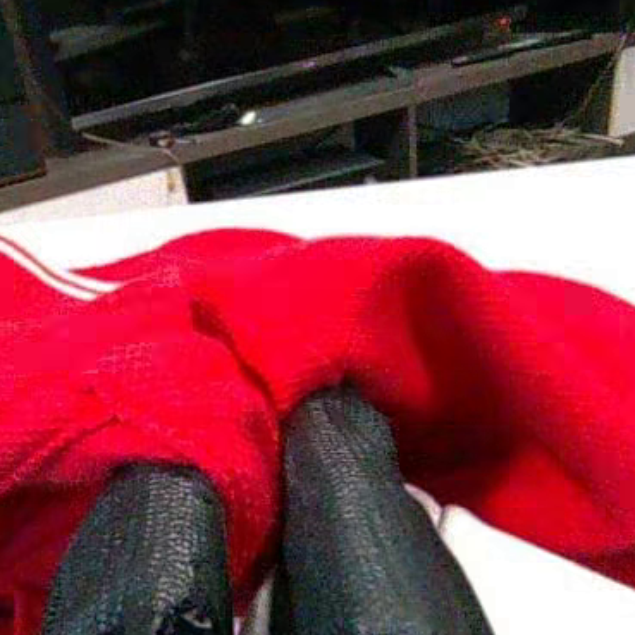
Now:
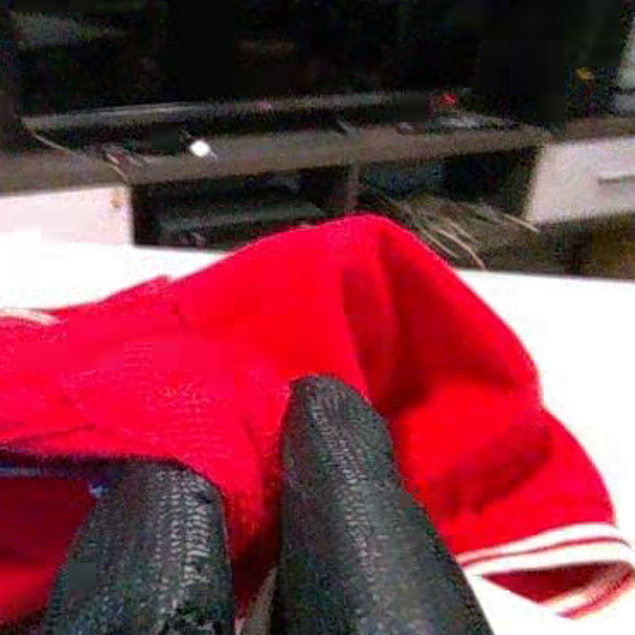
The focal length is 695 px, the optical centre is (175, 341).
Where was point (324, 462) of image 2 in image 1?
on the gripper
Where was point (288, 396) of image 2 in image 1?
on the gripper
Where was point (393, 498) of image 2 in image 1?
on the gripper
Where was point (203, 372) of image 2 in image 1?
moved
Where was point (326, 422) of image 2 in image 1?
on the gripper
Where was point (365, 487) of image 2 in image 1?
on the gripper
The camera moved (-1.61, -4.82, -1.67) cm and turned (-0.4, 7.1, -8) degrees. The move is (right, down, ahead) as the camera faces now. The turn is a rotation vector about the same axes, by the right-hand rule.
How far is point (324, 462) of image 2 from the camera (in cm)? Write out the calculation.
Same point in image 1: it moves with the camera, so can't triangulate
Depth by eye ≈ 7.1 cm
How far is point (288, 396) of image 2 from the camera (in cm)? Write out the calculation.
Same point in image 1: it moves with the camera, so can't triangulate
Depth by eye ≈ 8.5 cm
